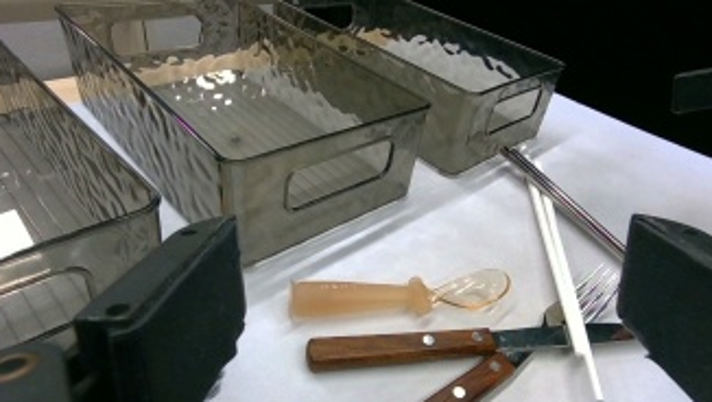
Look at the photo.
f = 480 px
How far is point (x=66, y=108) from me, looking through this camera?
It's roughly 25.7 cm from the lens.
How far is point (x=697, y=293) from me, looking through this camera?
It's roughly 6.9 cm from the lens.
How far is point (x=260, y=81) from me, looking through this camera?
It's roughly 48.0 cm from the lens.
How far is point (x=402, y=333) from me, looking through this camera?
It's roughly 24.5 cm from the lens.
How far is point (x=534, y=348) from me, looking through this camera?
It's roughly 24.8 cm from the lens.
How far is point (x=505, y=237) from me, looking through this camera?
It's roughly 33.6 cm from the lens.
